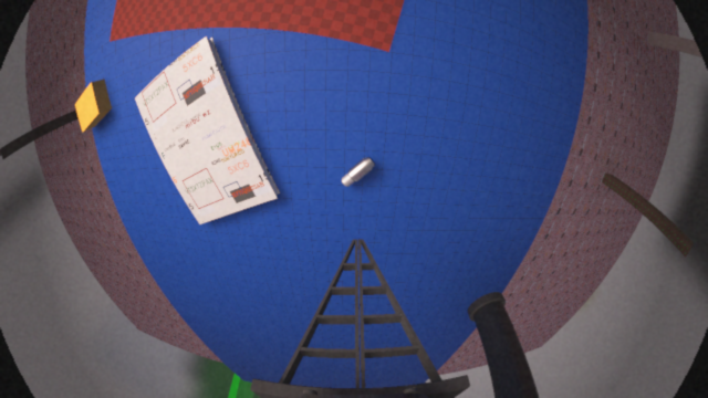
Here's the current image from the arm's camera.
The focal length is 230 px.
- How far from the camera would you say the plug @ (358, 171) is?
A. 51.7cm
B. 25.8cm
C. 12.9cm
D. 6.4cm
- B
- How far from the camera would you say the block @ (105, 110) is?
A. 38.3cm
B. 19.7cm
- B
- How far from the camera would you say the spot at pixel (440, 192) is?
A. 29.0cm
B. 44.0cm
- A
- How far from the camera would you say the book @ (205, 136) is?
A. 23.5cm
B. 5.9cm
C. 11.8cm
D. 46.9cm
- A
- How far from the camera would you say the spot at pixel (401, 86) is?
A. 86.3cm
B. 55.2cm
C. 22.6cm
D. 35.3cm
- C
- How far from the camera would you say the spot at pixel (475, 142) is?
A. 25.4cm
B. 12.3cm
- A
